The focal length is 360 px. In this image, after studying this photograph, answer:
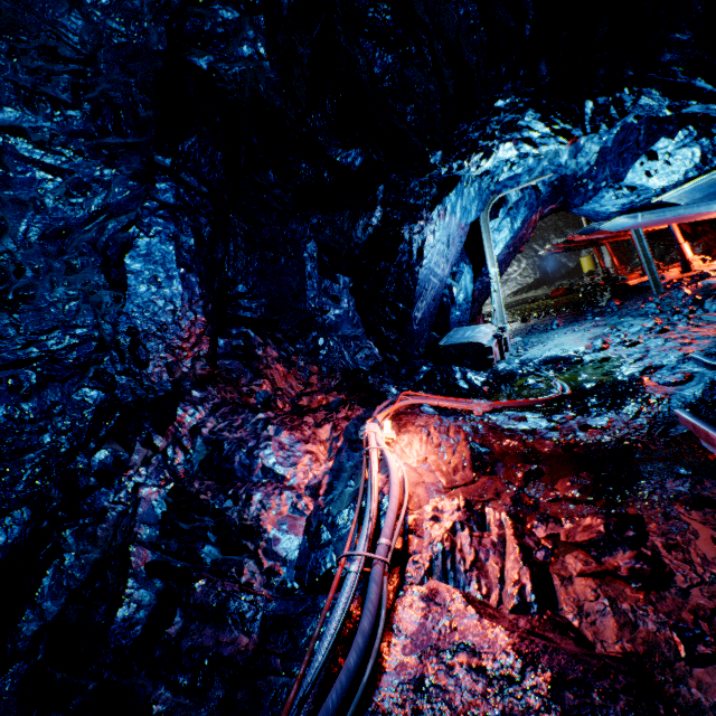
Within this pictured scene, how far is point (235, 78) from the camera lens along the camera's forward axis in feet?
10.8

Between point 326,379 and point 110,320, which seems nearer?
point 110,320

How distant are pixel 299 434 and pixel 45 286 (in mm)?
2355

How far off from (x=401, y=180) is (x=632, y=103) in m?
3.28

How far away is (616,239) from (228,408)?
16.7 m

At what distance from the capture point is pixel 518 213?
8.84m

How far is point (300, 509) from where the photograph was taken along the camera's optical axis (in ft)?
9.61

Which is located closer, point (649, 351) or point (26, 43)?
point (26, 43)

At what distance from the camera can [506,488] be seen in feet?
10.3

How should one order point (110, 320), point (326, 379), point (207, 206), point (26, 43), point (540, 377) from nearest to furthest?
point (26, 43), point (110, 320), point (207, 206), point (326, 379), point (540, 377)

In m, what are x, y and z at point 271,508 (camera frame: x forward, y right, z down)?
(2.84, -0.69, 1.19)

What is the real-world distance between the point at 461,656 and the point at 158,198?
3999 mm

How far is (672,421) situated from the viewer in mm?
3564

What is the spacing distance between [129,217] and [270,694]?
3332 mm

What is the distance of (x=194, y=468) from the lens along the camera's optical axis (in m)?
3.20

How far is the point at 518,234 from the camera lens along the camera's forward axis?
933 cm

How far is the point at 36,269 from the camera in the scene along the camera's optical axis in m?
2.38

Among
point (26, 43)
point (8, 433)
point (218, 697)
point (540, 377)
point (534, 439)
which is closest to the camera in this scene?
point (218, 697)

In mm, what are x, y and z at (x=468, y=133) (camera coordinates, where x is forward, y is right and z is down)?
(4195, 1291, -2629)

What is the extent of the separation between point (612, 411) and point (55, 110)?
5.58 m

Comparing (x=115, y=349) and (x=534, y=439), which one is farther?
(x=534, y=439)

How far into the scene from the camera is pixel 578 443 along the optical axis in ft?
12.3

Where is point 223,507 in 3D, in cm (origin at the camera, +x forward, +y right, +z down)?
(284, -107, 118)
